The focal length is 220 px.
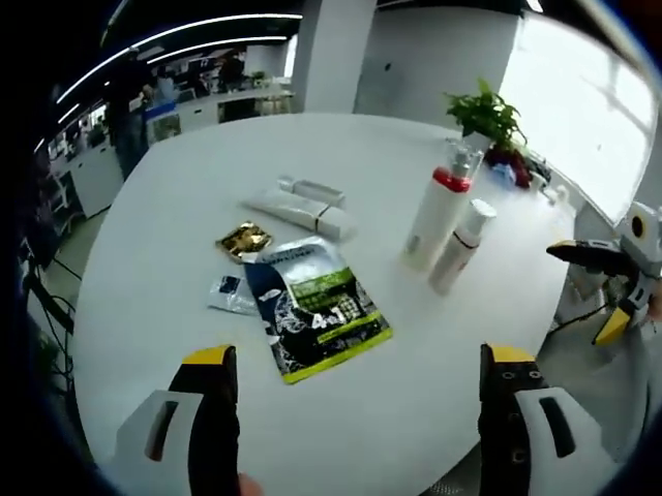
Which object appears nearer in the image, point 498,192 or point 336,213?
point 336,213

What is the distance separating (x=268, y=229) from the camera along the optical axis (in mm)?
290

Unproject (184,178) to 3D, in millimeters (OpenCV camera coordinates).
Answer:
(-375, -172, 361)

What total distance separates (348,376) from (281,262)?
147 millimetres

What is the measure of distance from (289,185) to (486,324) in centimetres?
36.0

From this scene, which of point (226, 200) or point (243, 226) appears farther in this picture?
point (226, 200)

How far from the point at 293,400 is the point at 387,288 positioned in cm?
16.0

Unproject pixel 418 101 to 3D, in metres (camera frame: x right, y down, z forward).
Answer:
(0.841, -1.945, 2.193)

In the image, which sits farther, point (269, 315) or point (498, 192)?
point (498, 192)

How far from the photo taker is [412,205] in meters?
0.396

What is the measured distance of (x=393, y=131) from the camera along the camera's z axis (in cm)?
82.5

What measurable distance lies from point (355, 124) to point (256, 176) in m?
0.607

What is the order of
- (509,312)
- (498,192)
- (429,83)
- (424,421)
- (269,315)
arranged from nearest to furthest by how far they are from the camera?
(424,421), (269,315), (509,312), (498,192), (429,83)

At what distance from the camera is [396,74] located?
2.172 m

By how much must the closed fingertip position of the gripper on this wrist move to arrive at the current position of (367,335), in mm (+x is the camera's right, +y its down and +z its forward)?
(18, 29, 83)

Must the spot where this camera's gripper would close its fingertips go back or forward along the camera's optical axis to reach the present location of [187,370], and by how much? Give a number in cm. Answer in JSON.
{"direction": "back", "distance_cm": 5.8}

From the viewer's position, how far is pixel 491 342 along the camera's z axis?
217 millimetres

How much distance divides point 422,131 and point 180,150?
1100mm

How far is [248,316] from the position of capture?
199 mm

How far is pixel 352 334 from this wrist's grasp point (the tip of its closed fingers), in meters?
0.085

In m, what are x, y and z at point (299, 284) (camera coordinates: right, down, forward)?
(-0.057, 0.033, 0.233)

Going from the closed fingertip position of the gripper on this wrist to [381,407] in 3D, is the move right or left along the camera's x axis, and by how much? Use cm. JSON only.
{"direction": "right", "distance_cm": 2.8}

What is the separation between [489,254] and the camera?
0.337m

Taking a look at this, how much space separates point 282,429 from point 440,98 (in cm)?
293.6

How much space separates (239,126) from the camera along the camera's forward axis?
660 millimetres

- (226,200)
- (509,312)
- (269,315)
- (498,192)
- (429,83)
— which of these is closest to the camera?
(269,315)

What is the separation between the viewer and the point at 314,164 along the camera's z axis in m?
0.453
